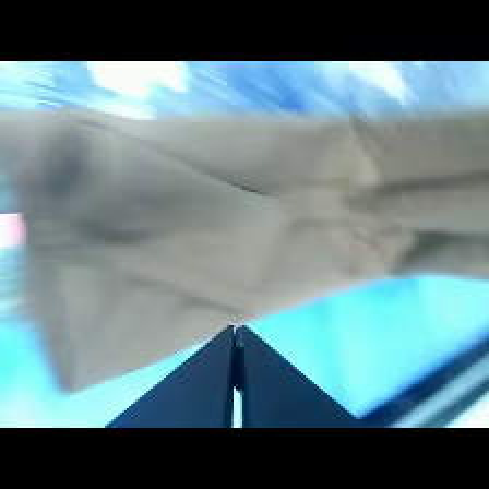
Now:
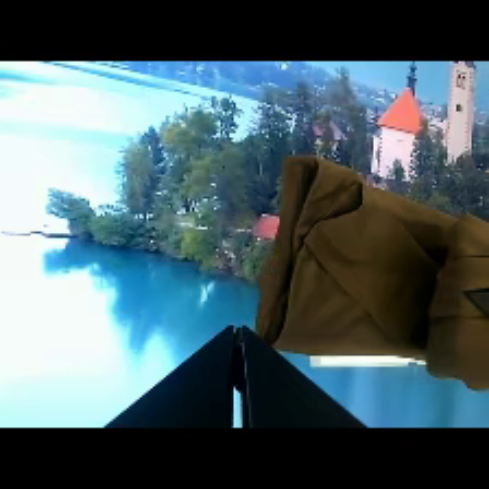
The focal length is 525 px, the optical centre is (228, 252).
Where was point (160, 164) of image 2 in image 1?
out of view
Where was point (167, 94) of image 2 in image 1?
out of view
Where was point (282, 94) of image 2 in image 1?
out of view
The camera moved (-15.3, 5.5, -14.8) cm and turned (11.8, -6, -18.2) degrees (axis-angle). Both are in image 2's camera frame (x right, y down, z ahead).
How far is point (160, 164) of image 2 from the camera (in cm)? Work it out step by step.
Same point in image 1: out of view, so can't triangulate
Depth ≈ 44.5 cm
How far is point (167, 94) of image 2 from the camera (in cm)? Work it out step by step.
Same point in image 1: out of view, so can't triangulate
Depth ≈ 44.6 cm
